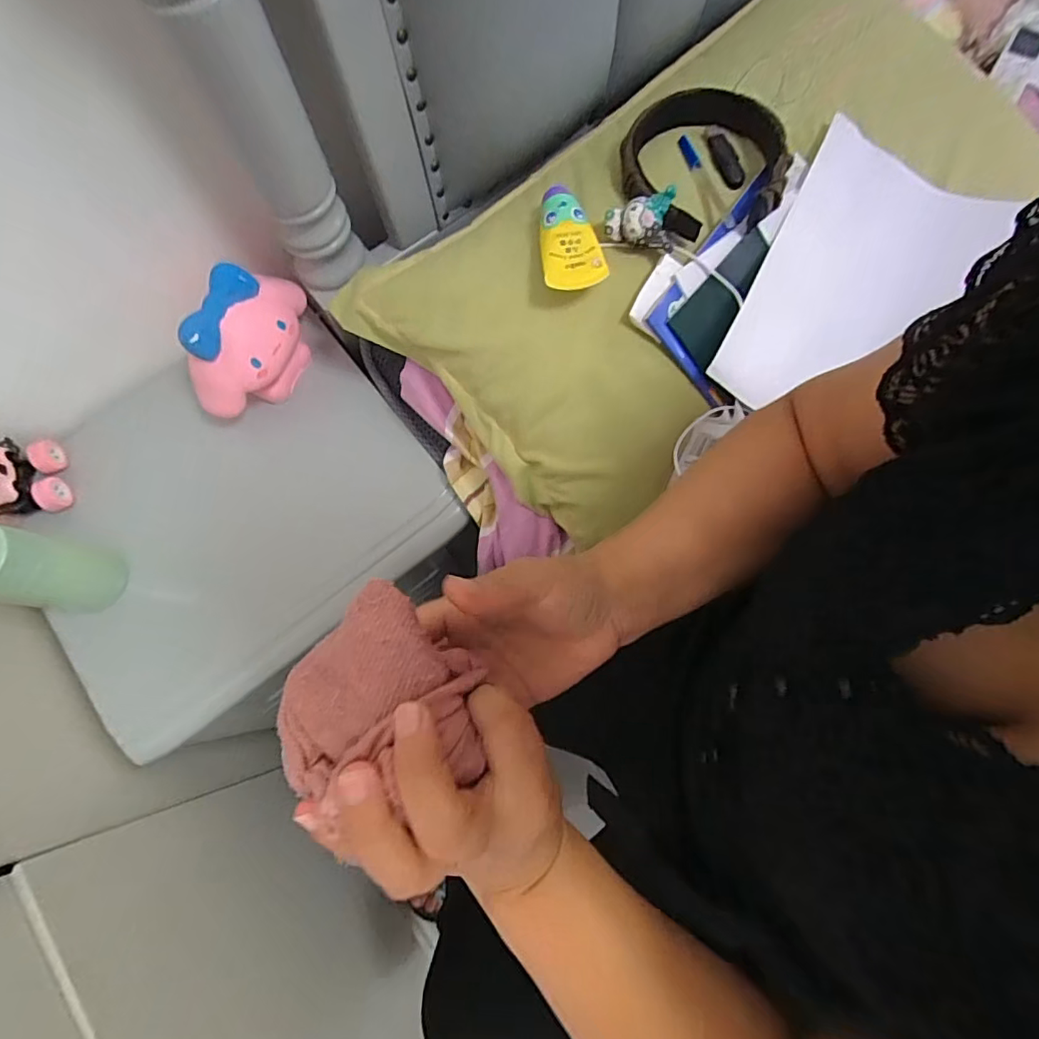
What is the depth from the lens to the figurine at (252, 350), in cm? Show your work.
Edge pixels: (232, 263), (232, 419)
Actual size across the view ≈ 17.5 cm
Size in pixels = 419 − 263 = 156 px
Focal length ≈ 550 px
Distance = focal length × actual size / size in pixels = 550 × 17.5 / 156 = 61.7 cm
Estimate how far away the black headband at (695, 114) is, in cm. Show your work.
Edge pixels: (619, 157), (792, 157)
Actual size across the view ≈ 15.9 cm
Size in pixels = 792 − 619 = 173 px
Distance = focal length × actual size / size in pixels = 550 × 15.9 / 173 = 50.5 cm
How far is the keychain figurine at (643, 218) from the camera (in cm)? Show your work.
Edge pixels: (604, 217), (666, 217)
Actual size across the view ≈ 5.4 cm
Size in pixels = 666 − 604 = 62 px
Distance = focal length × actual size / size in pixels = 550 × 5.4 / 62 = 47.9 cm
